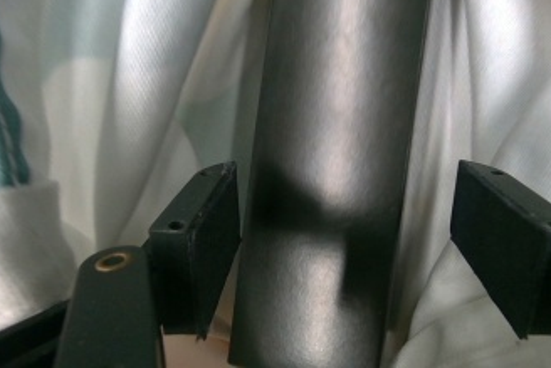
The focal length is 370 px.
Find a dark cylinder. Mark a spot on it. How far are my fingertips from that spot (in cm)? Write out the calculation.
Where the fingertips would meet: at (340, 187), depth ~ 11.2 cm
Dark cylinder: at (348, 15), depth ~ 8.9 cm
Ahead = object depth - fingertip depth = 8.9 - 11.2 = -2.3 cm
Right of the fingertips ~ 0.0 cm
Down from the fingertips ~ -4.3 cm
Total distance = sqrt(ahead**2 + right**2 + down**2) = sqrt((-2.3)**2 + 0.0**2 + (-4.3)**2) = 4.9 cm
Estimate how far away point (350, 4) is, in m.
0.089
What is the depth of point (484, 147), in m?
0.140
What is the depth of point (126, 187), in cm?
11.3
